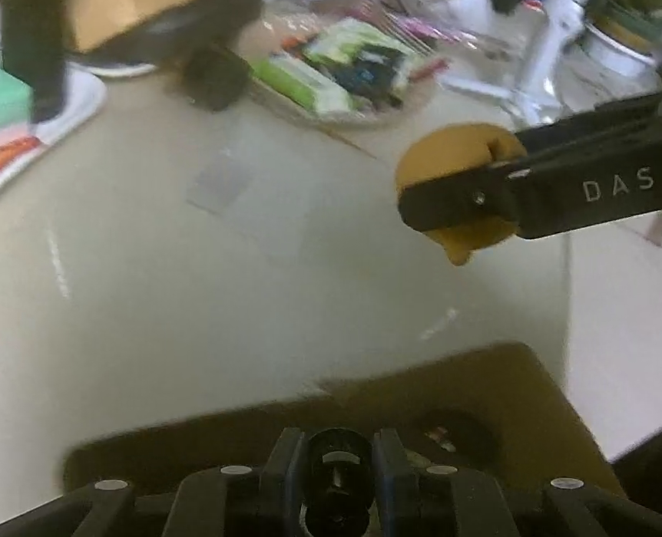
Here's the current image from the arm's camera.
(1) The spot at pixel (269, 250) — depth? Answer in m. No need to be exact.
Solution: roughly 0.41 m
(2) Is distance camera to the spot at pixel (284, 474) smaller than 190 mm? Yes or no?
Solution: yes
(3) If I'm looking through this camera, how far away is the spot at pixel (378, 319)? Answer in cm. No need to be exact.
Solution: roughly 38 cm
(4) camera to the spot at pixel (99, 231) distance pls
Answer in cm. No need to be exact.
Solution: roughly 38 cm
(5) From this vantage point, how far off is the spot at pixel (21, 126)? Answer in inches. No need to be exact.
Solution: roughly 16 in
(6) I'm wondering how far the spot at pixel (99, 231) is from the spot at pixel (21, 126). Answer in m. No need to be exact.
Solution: roughly 0.13 m
